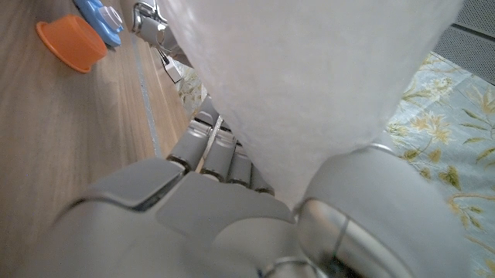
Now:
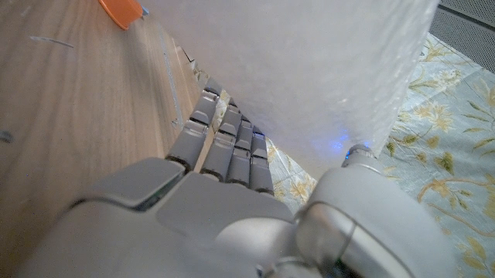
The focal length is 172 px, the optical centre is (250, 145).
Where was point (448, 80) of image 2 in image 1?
[441, 89]
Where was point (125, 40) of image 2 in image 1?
[85, 85]
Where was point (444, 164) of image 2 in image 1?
[449, 179]
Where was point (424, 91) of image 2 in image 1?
[418, 101]
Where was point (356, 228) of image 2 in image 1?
moved
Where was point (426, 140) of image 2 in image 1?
[428, 155]
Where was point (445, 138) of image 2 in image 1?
[447, 151]
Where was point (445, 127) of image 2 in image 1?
[445, 139]
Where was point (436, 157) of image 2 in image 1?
[440, 172]
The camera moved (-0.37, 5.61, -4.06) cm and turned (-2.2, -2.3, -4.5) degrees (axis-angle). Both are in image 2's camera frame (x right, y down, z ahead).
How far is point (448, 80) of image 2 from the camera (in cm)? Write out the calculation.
Same point in image 1: (441, 89)
Lens distortion: small, but non-square pixels can throw off triangulation
Depth ≈ 54.0 cm
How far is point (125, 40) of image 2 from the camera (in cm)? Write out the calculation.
Same point in image 1: (85, 85)
Lens distortion: small, but non-square pixels can throw off triangulation
Depth ≈ 27.2 cm
